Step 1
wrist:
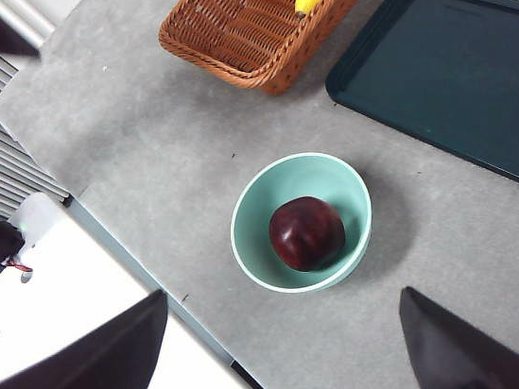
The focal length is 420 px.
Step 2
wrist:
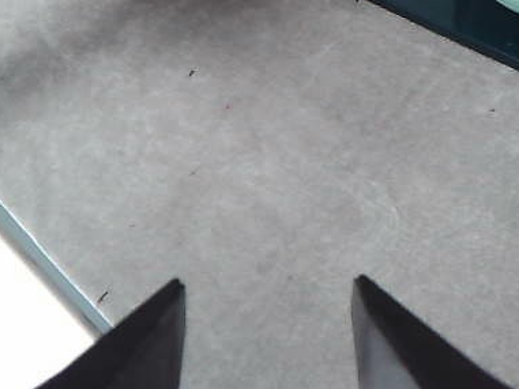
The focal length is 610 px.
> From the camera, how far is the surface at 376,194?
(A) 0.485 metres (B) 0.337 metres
B
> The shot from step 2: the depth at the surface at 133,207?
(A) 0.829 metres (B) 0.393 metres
B
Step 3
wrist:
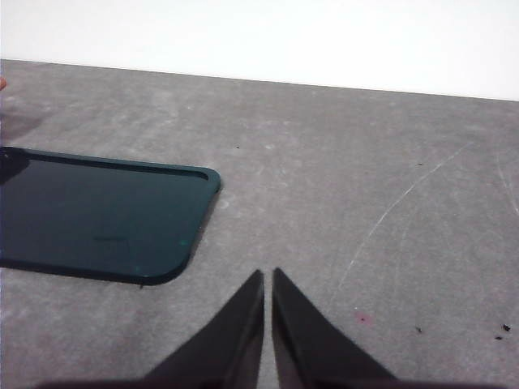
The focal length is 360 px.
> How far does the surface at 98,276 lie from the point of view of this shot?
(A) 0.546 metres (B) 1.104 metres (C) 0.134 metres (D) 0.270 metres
D
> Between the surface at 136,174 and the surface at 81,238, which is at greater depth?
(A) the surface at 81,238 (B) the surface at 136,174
B
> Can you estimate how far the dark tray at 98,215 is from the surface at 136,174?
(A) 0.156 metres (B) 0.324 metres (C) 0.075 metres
C
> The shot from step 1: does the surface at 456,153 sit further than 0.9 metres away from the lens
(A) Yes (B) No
B
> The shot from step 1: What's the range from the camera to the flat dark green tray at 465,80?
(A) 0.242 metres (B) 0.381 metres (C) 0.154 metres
B
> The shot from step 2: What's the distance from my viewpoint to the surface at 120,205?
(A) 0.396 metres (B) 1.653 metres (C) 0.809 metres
A
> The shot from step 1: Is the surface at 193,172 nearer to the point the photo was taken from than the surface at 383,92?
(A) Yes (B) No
B
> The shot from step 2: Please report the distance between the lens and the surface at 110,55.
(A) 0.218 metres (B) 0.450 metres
B
